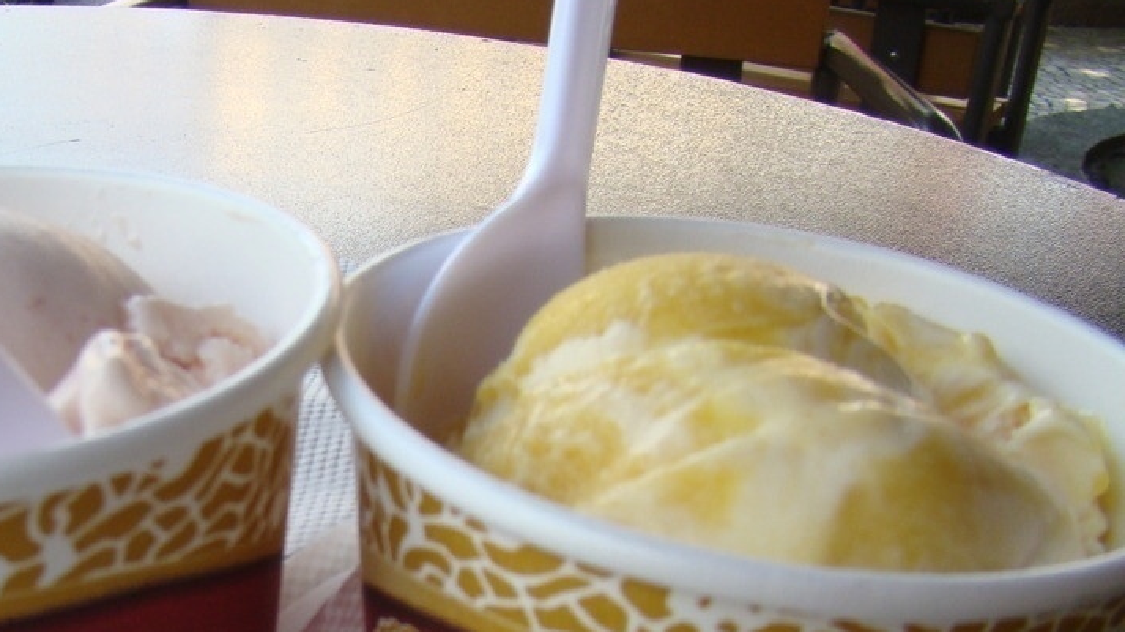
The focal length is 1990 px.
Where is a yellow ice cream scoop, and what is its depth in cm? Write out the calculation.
Position in the image: (785, 424)
Endpoints: (484, 380), (1105, 486)
Apparent size = sqrt((1105 - 484)^2 + (486 - 380)^2) = 630 px
Physical size: about 6.6 cm
Distance from the camera = focal length * physical size / apparent size = 1990 * 6.6 / 630 = 20.8 cm
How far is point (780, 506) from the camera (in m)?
0.196
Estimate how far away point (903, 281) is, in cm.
25.2
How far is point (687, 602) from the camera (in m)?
0.190
